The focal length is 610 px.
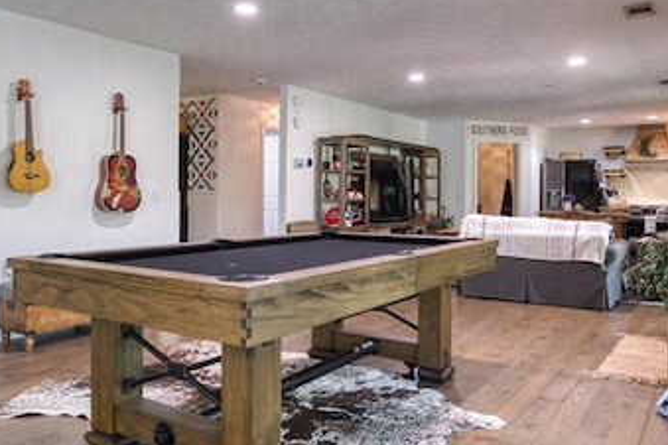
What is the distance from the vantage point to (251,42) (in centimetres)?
504

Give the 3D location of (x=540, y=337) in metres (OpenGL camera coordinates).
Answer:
(1.51, -0.84, -4.57)

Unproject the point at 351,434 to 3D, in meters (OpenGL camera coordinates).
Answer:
(0.08, -0.92, -2.73)

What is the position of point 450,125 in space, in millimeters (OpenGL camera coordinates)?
(1985, 1685, -10455)

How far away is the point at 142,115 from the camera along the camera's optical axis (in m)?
5.19

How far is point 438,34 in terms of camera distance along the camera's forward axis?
4.82 meters

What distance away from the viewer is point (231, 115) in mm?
7850

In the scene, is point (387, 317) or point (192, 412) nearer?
point (192, 412)

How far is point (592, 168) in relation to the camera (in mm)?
11221

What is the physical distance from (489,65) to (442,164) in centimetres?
455

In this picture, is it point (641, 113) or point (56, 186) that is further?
point (641, 113)

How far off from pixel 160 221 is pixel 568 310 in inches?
148

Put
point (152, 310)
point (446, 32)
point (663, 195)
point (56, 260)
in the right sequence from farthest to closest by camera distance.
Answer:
point (663, 195)
point (446, 32)
point (56, 260)
point (152, 310)

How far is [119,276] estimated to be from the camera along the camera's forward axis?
6.90 ft

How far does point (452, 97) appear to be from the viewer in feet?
25.9

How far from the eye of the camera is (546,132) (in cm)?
1174

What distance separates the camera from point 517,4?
4.05 meters

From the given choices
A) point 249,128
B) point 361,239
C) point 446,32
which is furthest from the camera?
point 249,128

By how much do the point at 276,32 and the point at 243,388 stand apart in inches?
131

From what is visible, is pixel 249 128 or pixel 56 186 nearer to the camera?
pixel 56 186

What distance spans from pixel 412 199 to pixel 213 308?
7562 mm

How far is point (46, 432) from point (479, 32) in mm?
3972

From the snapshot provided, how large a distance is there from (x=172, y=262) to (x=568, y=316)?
385 centimetres
